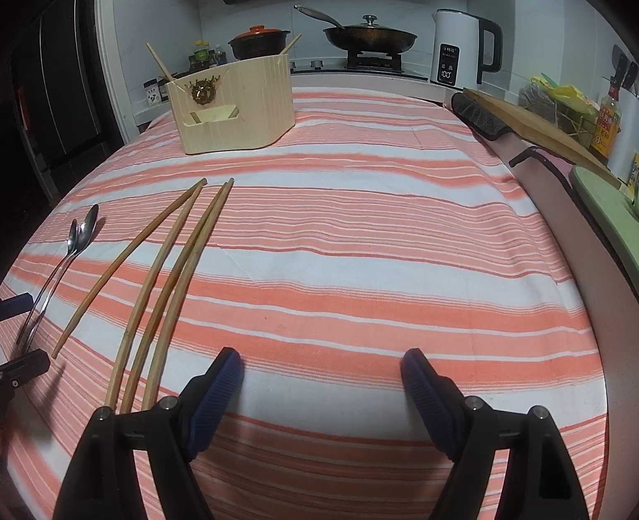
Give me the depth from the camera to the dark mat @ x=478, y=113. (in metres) The depth is 0.306 metres.
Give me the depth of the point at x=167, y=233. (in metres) The depth is 0.198 metres.
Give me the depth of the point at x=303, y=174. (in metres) The depth is 0.241 metres.
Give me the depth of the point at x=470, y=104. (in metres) The depth is 0.336 metres.
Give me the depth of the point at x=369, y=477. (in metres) The depth is 0.077 metres.
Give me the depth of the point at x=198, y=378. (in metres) The depth is 0.083 metres.
